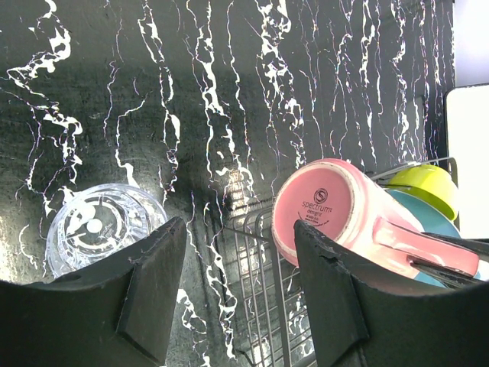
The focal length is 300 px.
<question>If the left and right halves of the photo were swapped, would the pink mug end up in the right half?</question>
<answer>No</answer>
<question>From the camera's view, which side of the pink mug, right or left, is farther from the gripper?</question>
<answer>Right</answer>
